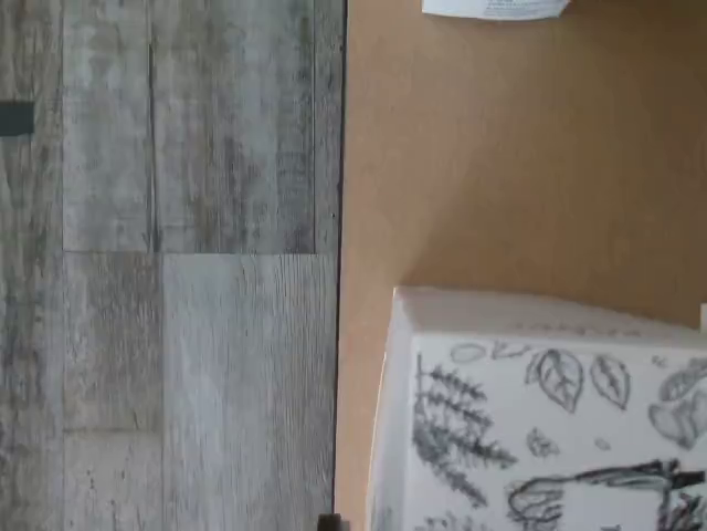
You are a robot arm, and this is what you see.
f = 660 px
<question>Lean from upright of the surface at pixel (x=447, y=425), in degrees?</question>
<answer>83</answer>
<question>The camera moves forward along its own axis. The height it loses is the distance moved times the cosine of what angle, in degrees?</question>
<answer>2</answer>
